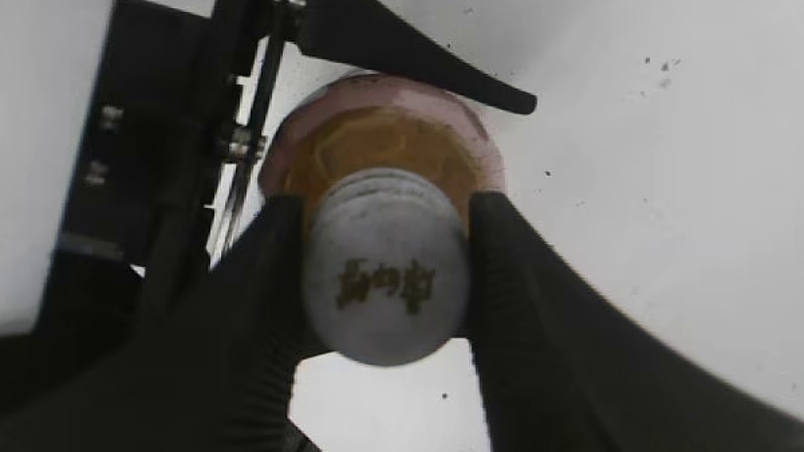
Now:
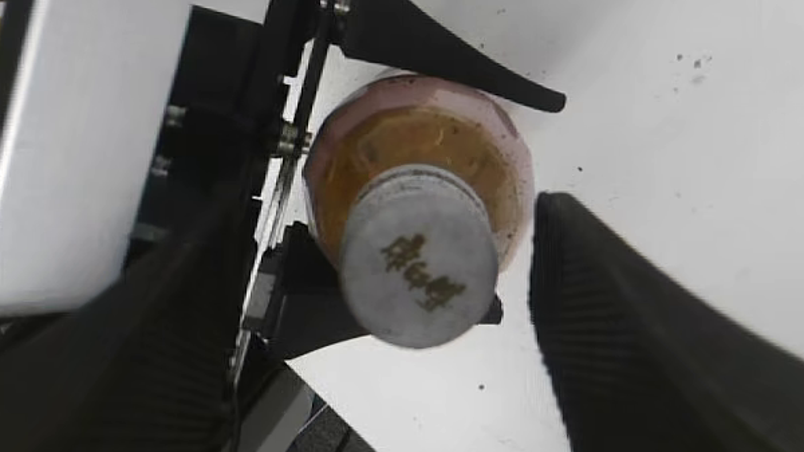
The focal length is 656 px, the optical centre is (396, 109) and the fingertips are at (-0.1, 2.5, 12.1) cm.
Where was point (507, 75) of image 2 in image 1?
[476, 76]
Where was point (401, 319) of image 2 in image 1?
[366, 335]
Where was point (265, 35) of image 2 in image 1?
[213, 30]
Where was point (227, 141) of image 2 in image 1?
[170, 146]
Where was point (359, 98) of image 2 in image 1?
[319, 99]
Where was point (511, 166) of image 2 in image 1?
[482, 171]
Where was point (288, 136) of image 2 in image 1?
[241, 139]
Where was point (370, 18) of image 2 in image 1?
[329, 14]
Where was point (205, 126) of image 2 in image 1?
[147, 129]
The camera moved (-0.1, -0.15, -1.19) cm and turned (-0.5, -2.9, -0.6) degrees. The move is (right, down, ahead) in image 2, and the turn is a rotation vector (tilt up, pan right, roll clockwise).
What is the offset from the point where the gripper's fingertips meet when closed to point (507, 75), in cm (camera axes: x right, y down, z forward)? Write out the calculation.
Same point in image 1: (476, 76)
Lens distortion: small
Without the rotation = (476, 76) rotated by (0.5, 2.9, 0.6) degrees = (510, 71)
Shift in y = 71 - 75 = -4 px, too small to triangulate
Depth by eye ~ 19.1 cm
Right of the camera = (x - centre x) * depth / focal length = (507 - 396) * 19.1 / 656 = 3.2 cm
Down from the camera = (y - centre y) * depth / focal length = (75 - 109) * 19.1 / 656 = -1.0 cm
From the fingertips = (right, down, depth) - fingertips = (3.2, -1.0, 19.1) - (-0.1, 2.5, 12.1) = (3.3, -3.5, 7.0) cm
Would closing now pinch that exact spot? no
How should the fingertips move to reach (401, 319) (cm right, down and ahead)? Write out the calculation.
Same point in image 1: (366, 335)
Lens distortion: small
Without the rotation = (366, 335) rotated by (0.5, 2.9, 0.6) degrees = (397, 328)
Shift in y = 328 - 319 = 9 px, too small to triangulate
Depth by eye ~ 12.7 cm
Right of the camera = (x - centre x) * depth / focal length = (401 - 396) * 12.7 / 656 = 0.1 cm
Down from the camera = (y - centre y) * depth / focal length = (319 - 109) * 12.7 / 656 = 4.1 cm
From the fingertips = (right, down, depth) - fingertips = (0.1, 4.1, 12.7) - (-0.1, 2.5, 12.1) = (0.2, 1.6, 0.6) cm
Would closing now pinch that exact spot? maybe
